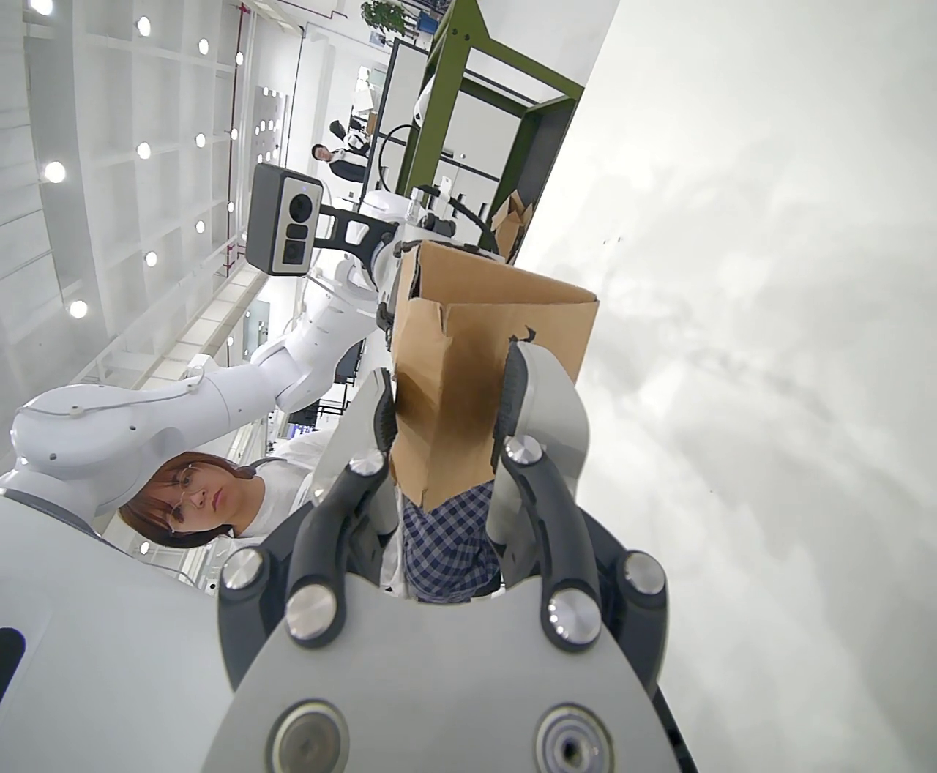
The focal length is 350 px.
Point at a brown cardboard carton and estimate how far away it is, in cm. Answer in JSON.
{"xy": [450, 443], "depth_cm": 12.8}
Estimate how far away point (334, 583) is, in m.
0.061
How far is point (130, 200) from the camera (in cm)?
392.8
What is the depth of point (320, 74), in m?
5.081
